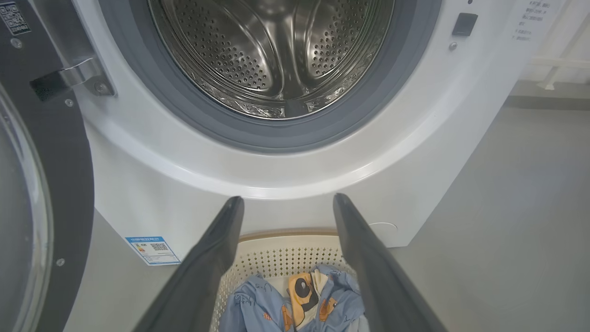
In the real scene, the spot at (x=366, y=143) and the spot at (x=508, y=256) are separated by 511 millimetres, point to point.
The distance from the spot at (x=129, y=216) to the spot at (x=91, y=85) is 216 millimetres.
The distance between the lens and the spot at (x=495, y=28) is 227 millimetres.
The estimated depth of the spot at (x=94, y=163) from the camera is 282 millimetres.
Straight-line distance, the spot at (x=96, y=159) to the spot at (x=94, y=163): 9 millimetres.
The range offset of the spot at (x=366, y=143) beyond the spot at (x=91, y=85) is 103 millimetres.
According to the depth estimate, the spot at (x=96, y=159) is 279 millimetres from the camera.
